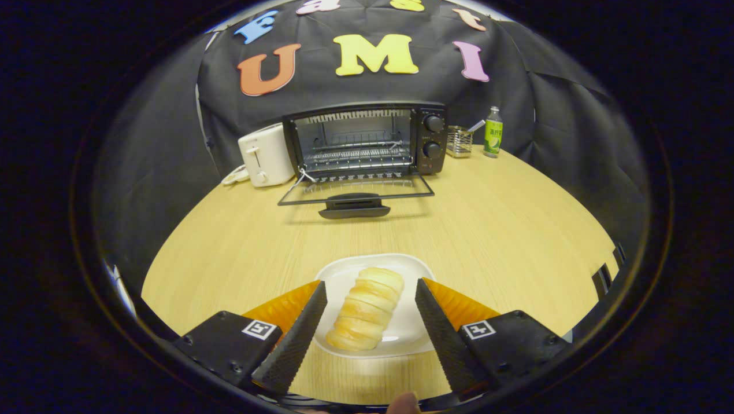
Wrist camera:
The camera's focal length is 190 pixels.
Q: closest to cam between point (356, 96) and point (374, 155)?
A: Point (374, 155).
